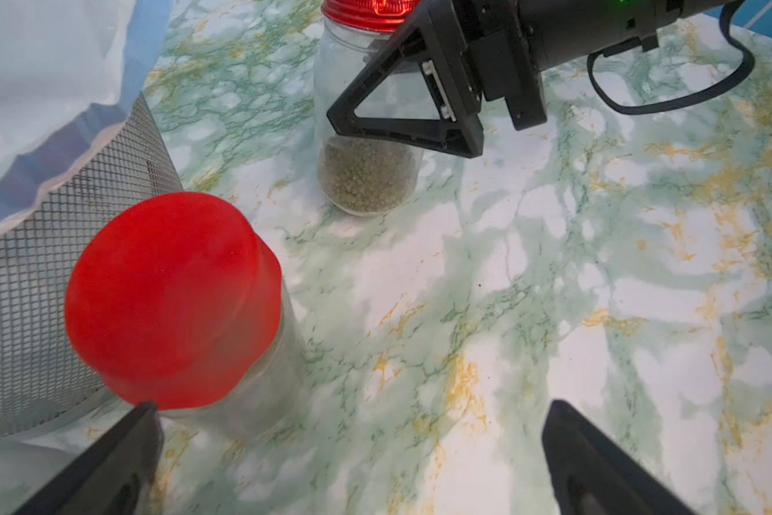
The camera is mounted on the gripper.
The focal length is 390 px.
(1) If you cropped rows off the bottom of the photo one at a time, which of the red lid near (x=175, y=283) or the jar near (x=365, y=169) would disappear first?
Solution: the red lid
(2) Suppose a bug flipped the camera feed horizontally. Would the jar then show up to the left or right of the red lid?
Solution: left
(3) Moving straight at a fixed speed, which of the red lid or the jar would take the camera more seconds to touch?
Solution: the jar
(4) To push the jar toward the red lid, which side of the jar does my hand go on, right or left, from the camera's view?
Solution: right
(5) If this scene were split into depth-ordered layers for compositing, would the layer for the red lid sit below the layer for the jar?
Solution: no
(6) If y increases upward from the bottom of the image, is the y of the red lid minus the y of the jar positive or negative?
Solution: negative
